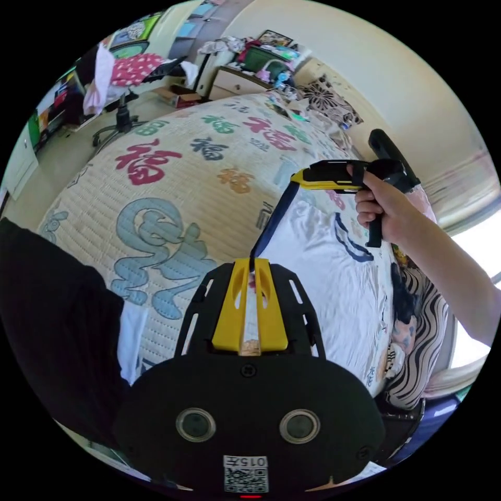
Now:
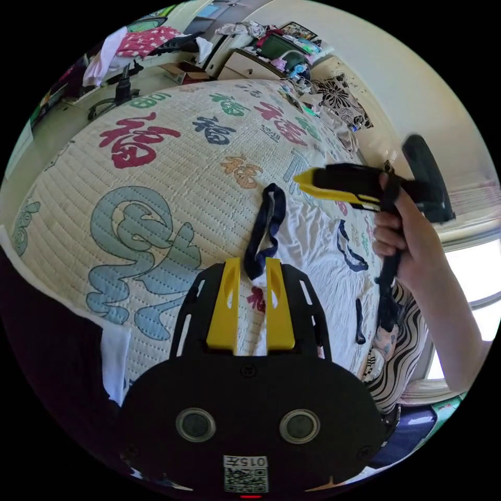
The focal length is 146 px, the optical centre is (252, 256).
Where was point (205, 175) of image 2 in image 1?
[206, 186]
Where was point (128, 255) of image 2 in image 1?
[148, 249]
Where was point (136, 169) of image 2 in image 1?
[150, 185]
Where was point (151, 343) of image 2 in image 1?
[165, 322]
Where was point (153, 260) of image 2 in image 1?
[167, 253]
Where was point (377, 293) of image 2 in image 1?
[389, 285]
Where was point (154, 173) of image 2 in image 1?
[164, 187]
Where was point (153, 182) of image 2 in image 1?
[165, 194]
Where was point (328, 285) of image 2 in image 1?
[330, 273]
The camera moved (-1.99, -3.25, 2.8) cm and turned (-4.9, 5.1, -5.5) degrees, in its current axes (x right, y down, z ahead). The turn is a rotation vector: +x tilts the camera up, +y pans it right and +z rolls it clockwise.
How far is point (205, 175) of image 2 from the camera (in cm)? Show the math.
In image 1: (206, 186)
Lens distortion: too large to triangulate
Depth by eye ≈ 16.5 cm
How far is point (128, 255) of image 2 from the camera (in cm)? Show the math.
In image 1: (148, 249)
Lens distortion: too large to triangulate
Depth by eye ≈ 11.0 cm
